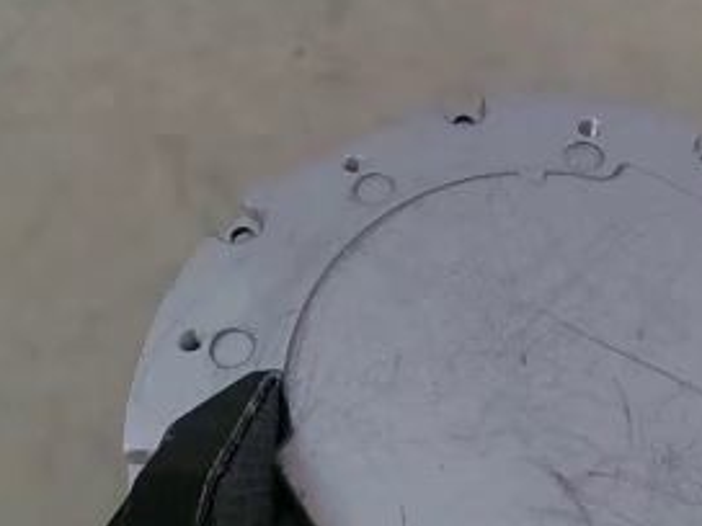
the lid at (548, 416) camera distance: 9.9 cm.
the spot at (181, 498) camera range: 8.1 cm.
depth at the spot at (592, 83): 17.7 cm.
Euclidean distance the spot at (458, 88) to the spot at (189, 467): 11.1 cm.
